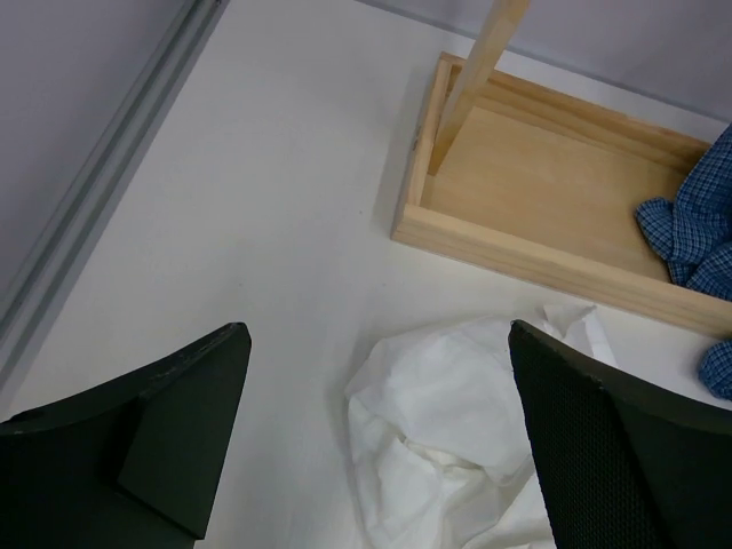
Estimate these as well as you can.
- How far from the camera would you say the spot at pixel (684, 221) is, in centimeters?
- Roughly 50.6 cm from the viewpoint.
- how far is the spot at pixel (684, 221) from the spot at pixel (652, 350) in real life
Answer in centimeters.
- It comes to 15.7 cm.
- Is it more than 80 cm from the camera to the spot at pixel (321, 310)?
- No.
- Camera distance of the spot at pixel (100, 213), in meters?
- Around 0.433 m.
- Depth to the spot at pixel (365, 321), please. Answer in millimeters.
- The camera is 427 mm from the spot at pixel (365, 321).
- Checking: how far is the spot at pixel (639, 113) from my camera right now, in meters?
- The camera is 0.627 m from the spot at pixel (639, 113).
